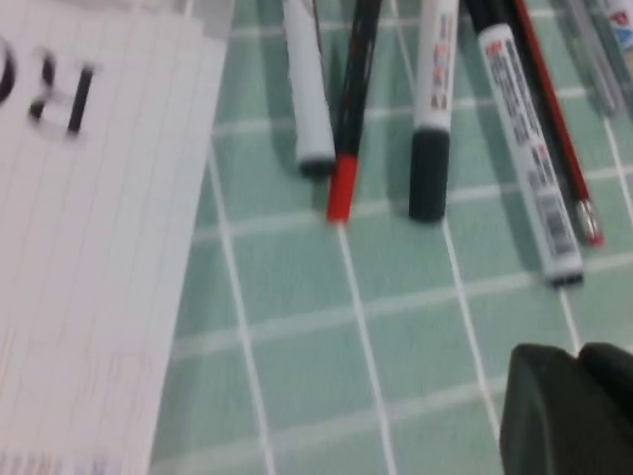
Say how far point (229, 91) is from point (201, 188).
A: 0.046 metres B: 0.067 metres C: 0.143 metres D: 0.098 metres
A
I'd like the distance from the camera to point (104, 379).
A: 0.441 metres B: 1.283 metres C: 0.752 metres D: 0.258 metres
D
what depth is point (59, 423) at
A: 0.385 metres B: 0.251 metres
B
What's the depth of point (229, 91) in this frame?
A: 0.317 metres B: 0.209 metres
A
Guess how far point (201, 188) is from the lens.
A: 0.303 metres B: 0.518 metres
A
